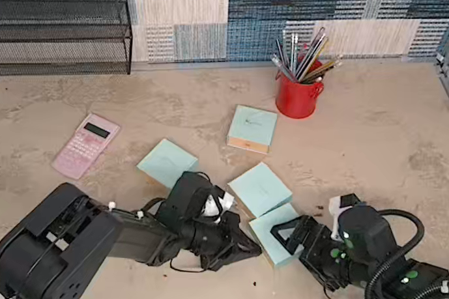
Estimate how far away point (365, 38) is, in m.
1.232
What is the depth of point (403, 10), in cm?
116.8
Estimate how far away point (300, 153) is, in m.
1.067
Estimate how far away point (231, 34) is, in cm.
121.3
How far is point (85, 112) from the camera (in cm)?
114.1
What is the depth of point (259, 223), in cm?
92.5
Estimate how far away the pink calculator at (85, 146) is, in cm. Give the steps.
Physical span ≈ 15.8 cm
Edges: (63, 174), (107, 117)
Span in the image = √((107 − 63)² + (174 − 117)²) = 72 px
Focal length ≈ 490 px
Distance = focal length × physical span ÷ span in the image = 490 × 15.8 ÷ 72 = 107.5 cm
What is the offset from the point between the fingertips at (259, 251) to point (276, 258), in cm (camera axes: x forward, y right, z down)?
-3.1, 2.6, 0.5
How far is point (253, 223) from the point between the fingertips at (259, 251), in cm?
5.0
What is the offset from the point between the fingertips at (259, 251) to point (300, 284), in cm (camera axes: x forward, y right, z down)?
-6.3, 6.2, 4.1
